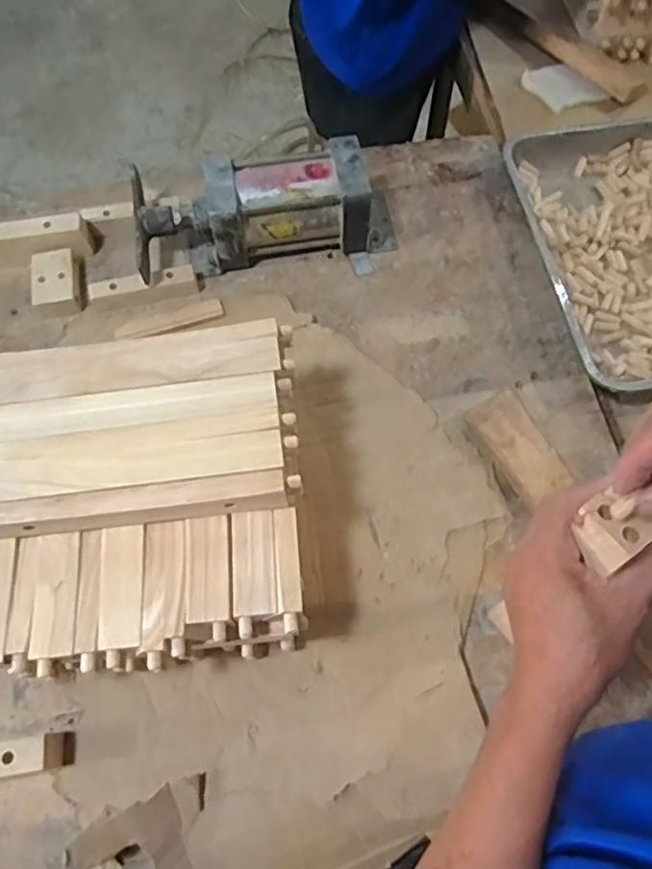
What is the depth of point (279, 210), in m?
0.691
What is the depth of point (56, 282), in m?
0.731
